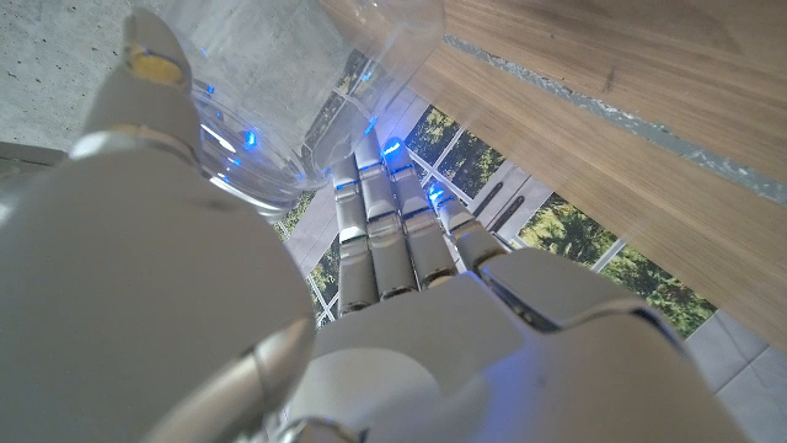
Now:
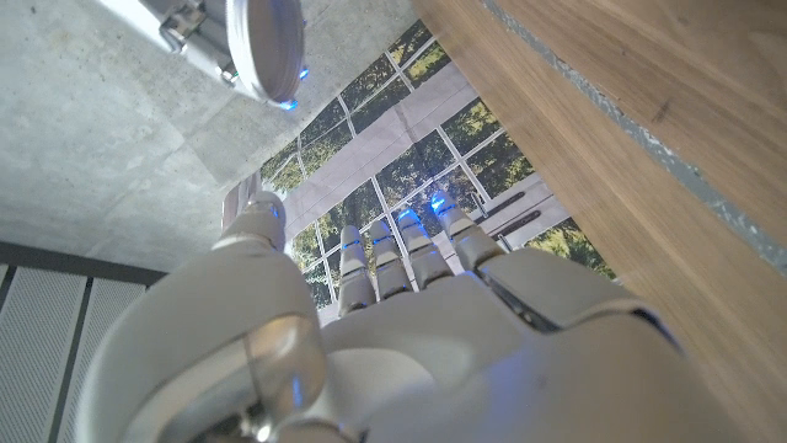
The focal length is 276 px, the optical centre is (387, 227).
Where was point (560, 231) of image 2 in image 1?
[548, 210]
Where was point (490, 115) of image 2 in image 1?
[446, 118]
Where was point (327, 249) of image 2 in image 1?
[327, 300]
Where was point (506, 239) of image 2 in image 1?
[499, 234]
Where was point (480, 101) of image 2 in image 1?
[433, 108]
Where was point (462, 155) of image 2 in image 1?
[432, 165]
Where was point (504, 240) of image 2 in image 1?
[498, 236]
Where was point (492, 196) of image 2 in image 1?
[472, 196]
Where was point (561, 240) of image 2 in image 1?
[552, 218]
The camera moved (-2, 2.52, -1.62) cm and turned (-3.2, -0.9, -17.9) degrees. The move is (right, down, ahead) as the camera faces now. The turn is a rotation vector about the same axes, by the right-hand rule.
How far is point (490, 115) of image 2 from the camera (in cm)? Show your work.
Match in image 1: (446, 118)
Lens distortion: small, but non-square pixels can throw off triangulation
Depth by eye ≈ 59.6 cm
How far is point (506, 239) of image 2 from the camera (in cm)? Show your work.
Match in image 1: (499, 234)
Lens distortion: small
Corrected for the turn = (499, 234) rotated by (3.2, 0.9, 17.9) degrees = (498, 254)
Parallax in y = 254 - 239 = 15 px
Pixels from centre = 254 - 227 = 27 px
Depth = (focal length * move down - pixels from centre * move ahead) / parallax = (276 * 2.52 - 27 * (-1.62)) / 15 = (695.52 - (-43.74)) / 15 = 739.26 / 15 = 49.3 cm
